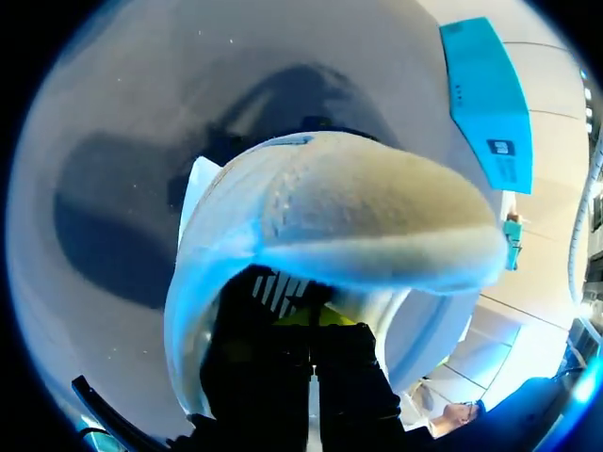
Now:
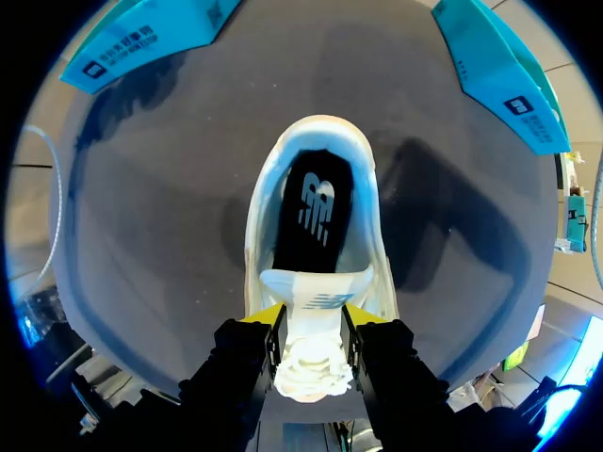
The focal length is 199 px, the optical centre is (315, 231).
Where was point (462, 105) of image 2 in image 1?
[447, 131]
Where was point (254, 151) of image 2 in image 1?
[170, 144]
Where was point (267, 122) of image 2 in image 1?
[200, 96]
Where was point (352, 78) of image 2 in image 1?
[345, 62]
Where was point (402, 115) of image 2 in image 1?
[392, 128]
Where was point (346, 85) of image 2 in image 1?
[335, 68]
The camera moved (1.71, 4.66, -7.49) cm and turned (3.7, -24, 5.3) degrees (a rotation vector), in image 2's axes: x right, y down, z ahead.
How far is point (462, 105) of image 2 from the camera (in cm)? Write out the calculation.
In image 1: (447, 131)
Lens distortion: too large to triangulate
Depth: about 20.7 cm
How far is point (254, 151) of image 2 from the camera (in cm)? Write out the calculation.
In image 1: (170, 144)
Lens distortion: too large to triangulate
Depth: about 19.2 cm
